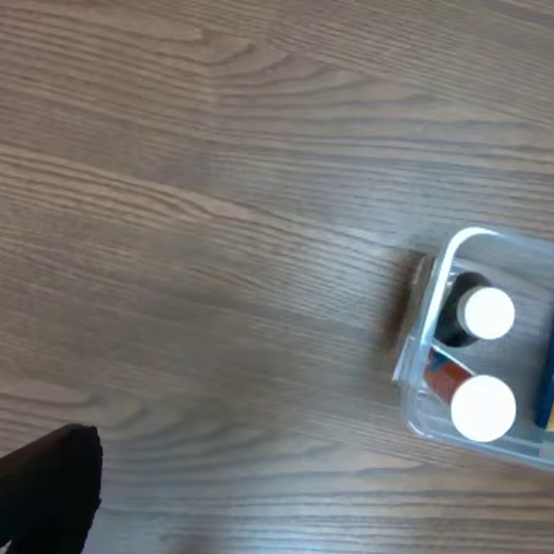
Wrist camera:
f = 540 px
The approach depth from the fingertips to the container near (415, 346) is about 19.5 centimeters.
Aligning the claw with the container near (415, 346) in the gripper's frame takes 3.5 centimeters right and 11.1 centimeters down.
